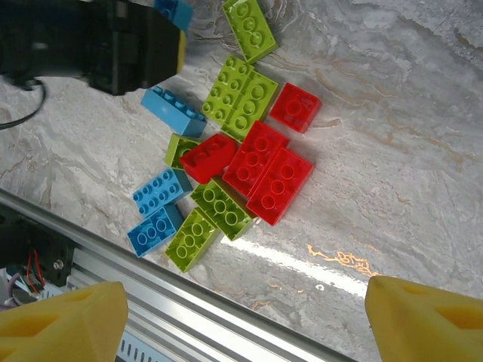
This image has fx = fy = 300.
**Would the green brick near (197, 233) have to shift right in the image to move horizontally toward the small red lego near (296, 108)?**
Yes

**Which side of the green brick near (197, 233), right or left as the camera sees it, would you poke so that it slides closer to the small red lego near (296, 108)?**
Left

